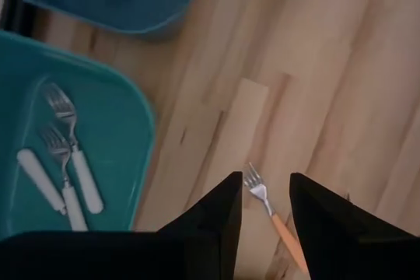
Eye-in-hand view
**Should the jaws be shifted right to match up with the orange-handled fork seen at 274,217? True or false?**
true

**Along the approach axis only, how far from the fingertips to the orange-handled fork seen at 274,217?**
0.217 m

